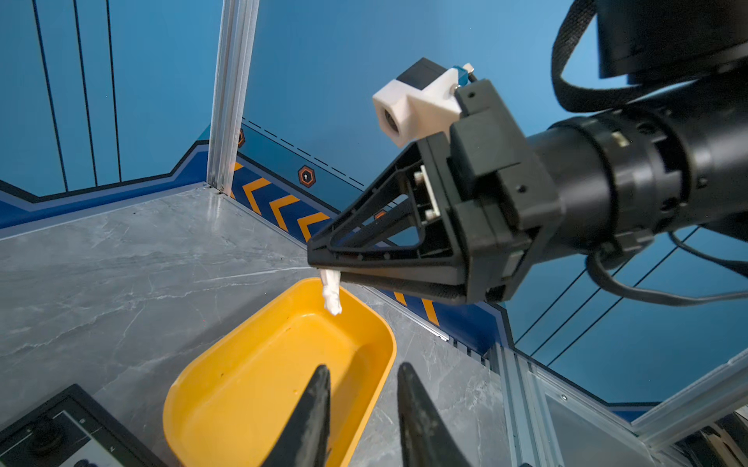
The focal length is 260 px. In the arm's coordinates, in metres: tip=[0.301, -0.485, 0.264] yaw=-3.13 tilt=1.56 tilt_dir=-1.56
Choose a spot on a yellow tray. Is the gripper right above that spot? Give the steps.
Yellow tray: pixel (203, 384)
Going straight down, the gripper lands: below the image
Offset right in the image ≈ -0.087 m
Offset up in the image ≈ 0.109 m
Image right, in the arm's axes = (cos(yaw), sin(yaw)) = (cos(-3.13), sin(-3.13)) = (-1.000, -0.012)
Image up, in the arm's axes = (-sin(yaw), cos(yaw)) = (0.012, -1.000)
Move = offset right * image right + offset up * image up = -0.087 * (-1.000, -0.012) + 0.109 * (0.012, -1.000) = (0.088, -0.108) m
Goal = tip + move = (0.301, -0.485) + (0.088, -0.108) = (0.389, -0.593) m
Distance to move = sqrt(0.088^2 + (-0.108)^2) = 0.139 m
Lined up (within 0.02 m)? 0.139 >= 0.02, so no
